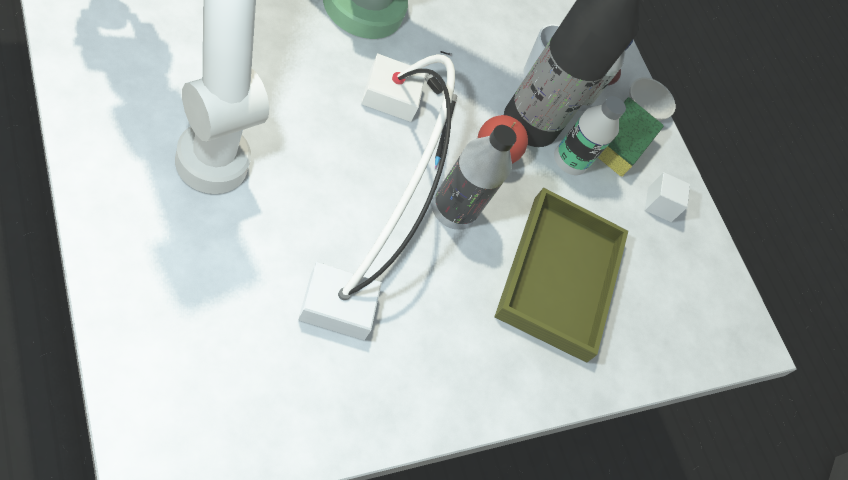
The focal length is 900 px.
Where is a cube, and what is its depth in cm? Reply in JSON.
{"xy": [667, 197], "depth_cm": 128.1}
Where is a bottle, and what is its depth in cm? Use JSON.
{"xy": [474, 179], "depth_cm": 109.3}
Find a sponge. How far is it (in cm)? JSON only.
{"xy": [630, 138], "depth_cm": 132.4}
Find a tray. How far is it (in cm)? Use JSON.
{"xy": [563, 276], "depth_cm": 120.4}
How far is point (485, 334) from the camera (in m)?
1.124
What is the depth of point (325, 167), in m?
1.168
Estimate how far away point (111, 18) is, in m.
1.171
